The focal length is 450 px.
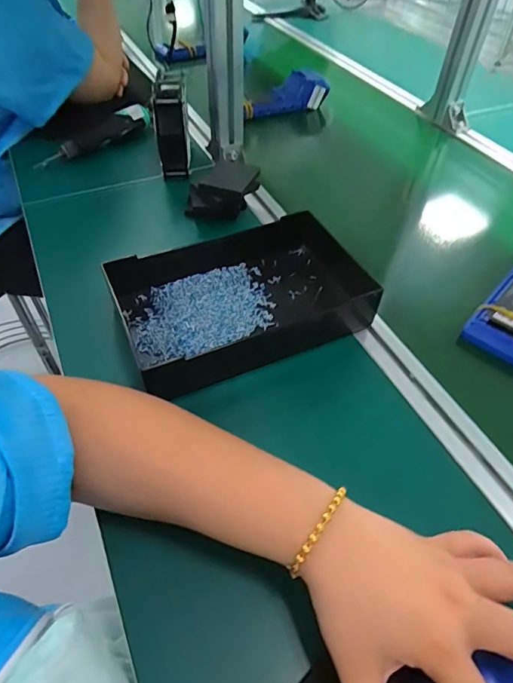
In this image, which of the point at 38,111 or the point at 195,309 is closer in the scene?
the point at 195,309

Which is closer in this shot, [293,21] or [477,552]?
[477,552]

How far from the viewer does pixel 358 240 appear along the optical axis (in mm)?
1086

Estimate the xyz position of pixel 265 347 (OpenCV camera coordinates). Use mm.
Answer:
(9, 6, 447)

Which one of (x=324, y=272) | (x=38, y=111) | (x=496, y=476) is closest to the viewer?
(x=496, y=476)

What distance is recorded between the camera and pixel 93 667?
0.249m

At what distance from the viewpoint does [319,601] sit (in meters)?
0.268

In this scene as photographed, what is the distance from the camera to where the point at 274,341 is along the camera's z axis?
0.445m

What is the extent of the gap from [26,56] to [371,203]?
0.715 metres

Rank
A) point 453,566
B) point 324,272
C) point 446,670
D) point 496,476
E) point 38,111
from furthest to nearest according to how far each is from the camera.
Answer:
point 38,111, point 324,272, point 496,476, point 453,566, point 446,670

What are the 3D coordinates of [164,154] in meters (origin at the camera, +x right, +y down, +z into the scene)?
(-0.138, -0.279, 0.682)

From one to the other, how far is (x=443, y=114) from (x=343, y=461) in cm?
71.8

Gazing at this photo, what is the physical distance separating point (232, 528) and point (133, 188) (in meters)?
0.565

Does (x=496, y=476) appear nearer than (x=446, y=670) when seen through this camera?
No

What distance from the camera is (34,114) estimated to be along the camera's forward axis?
73.8 centimetres

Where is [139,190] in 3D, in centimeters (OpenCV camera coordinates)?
(-18.1, -23.4, 70.5)

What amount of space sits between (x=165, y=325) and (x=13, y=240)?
51.1 cm

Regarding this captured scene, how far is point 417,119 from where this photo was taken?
91.7 cm

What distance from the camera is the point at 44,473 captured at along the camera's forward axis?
287mm

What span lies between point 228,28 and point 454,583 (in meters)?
0.669

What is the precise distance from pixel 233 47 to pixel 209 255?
307 millimetres

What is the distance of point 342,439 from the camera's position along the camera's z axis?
0.451 m

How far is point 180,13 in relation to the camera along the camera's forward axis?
219.2 cm
